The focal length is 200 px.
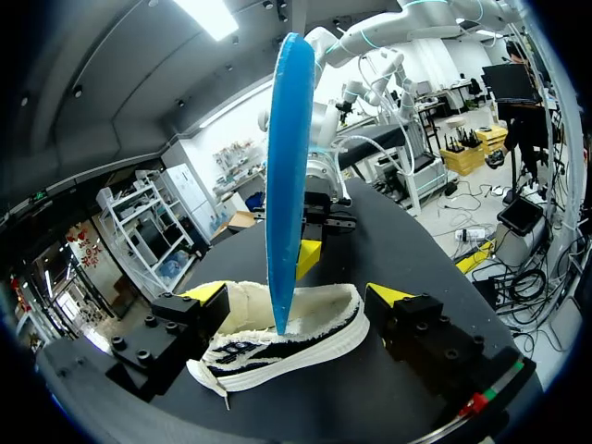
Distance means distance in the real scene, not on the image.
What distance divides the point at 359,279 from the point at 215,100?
491.0 cm

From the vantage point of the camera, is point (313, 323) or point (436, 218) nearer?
point (313, 323)

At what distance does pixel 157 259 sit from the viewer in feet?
8.031

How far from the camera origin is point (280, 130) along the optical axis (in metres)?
0.082

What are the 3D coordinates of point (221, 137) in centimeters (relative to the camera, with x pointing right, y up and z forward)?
(-195.2, 203.8, 445.1)

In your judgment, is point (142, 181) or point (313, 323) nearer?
point (313, 323)

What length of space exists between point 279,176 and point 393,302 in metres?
0.077

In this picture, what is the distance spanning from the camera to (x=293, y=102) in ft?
0.260

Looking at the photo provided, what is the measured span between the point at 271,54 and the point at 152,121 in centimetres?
324.2

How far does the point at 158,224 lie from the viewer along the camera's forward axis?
10.218 feet

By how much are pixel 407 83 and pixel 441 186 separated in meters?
0.962

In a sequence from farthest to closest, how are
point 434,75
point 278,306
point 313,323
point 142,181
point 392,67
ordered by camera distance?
point 434,75 → point 142,181 → point 392,67 → point 313,323 → point 278,306

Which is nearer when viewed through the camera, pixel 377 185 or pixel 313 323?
pixel 313 323

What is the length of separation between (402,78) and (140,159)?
198.75 inches

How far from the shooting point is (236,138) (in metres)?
4.480

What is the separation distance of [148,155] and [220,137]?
1.965 metres

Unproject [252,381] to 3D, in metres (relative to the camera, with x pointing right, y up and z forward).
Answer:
(-0.053, -0.191, 0.162)

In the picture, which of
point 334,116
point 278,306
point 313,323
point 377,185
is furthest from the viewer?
point 377,185

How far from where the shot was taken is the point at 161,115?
132.94 inches

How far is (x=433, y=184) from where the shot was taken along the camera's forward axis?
1.431 meters

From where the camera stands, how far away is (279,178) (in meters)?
0.090

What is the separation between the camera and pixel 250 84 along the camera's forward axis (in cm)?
361.2

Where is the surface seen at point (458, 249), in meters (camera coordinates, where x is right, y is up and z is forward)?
(1.018, -0.206, 0.920)
